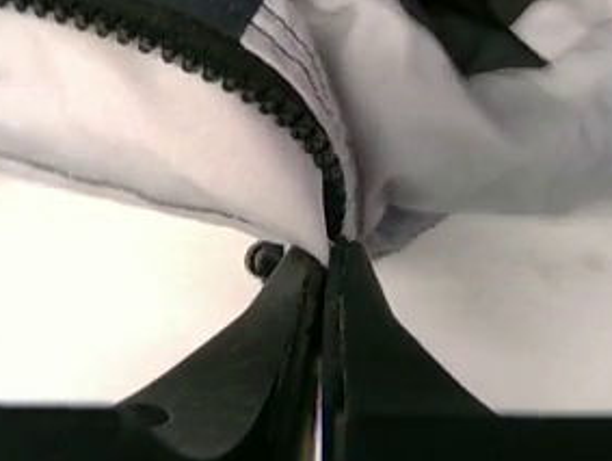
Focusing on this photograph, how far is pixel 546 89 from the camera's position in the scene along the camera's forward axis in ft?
0.790

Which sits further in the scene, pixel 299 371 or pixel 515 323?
pixel 515 323

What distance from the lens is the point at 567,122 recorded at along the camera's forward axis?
240 millimetres

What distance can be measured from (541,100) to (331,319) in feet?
0.510

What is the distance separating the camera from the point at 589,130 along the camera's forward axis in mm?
239

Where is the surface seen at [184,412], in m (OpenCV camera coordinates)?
(-0.011, 0.016, 0.078)

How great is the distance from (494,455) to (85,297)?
1.015 ft

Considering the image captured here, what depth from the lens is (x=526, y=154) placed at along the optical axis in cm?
24.2

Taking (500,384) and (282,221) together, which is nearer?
(282,221)

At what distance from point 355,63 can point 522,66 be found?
0.060 metres

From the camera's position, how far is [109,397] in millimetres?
341

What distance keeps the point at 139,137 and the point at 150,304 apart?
155 mm

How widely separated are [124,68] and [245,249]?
0.138 m

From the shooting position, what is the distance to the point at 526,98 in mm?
242

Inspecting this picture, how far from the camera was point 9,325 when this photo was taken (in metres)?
0.340

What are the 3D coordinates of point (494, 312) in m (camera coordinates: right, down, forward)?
(0.066, 0.029, 0.297)

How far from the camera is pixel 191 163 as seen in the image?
0.174 meters

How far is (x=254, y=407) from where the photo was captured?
0.261ft

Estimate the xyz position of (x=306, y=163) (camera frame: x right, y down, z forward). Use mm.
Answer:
(0, -13, 169)

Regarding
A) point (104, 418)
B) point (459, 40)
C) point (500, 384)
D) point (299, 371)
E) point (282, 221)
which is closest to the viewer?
point (104, 418)

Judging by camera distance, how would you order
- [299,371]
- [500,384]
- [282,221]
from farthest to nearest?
[500,384] > [282,221] > [299,371]

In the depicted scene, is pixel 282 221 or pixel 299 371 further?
pixel 282 221

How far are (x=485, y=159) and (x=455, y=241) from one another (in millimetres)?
57
